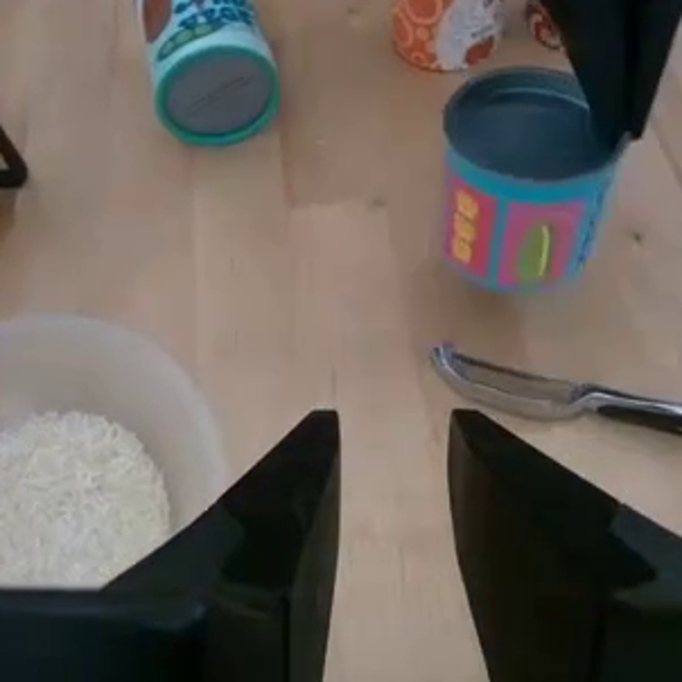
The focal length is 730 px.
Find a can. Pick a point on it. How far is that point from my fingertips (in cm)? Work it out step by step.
Where the fingertips would meet: pixel (391, 438), depth ≈ 11.0 cm
Can: pixel (208, 50), depth ≈ 33.5 cm
Forward = object depth - fingertip depth = 33.5 - 11.0 = 22.5 cm
Right of the fingertips ≈ -6.3 cm
Down from the fingertips ≈ -13.8 cm
Total distance = √(forward² + right² + down²) = √(22.5² + (-6.3)² + (-13.8)²) = 27.1 cm
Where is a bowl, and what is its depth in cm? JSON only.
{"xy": [28, 366], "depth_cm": 28.7}
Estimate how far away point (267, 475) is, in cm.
8.2
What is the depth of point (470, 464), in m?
0.090
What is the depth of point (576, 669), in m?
0.064
